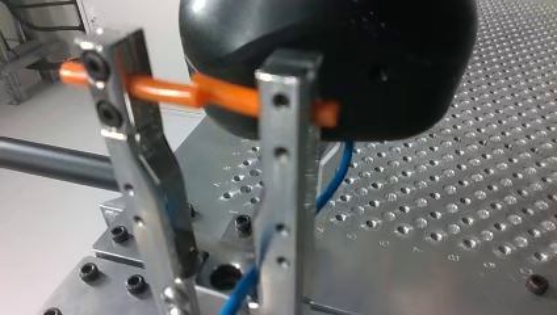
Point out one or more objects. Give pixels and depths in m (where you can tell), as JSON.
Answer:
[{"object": "dark rod", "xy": [53, 160], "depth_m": 0.365}, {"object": "blue cable", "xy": [331, 184]}]

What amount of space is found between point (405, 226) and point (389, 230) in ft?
0.038

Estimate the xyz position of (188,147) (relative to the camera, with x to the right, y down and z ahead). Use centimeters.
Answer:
(-7.7, -1.6, 33.1)

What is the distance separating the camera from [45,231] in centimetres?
124.2

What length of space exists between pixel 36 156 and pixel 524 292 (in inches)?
15.61

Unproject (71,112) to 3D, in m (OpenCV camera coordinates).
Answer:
(-0.929, -0.240, 1.774)

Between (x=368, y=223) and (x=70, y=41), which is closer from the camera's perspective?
(x=368, y=223)

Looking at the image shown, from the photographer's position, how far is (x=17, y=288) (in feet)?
3.546

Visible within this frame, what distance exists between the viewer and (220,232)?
25.4cm

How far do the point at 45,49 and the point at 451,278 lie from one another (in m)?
2.160

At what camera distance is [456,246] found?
0.246 m

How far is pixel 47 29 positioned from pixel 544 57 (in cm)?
203.8

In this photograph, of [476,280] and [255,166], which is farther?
[255,166]

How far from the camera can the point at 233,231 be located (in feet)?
0.819

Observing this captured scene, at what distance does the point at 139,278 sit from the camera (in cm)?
22.2

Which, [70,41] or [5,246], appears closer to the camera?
[5,246]

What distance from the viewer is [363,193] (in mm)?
287

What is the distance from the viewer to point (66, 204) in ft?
4.388
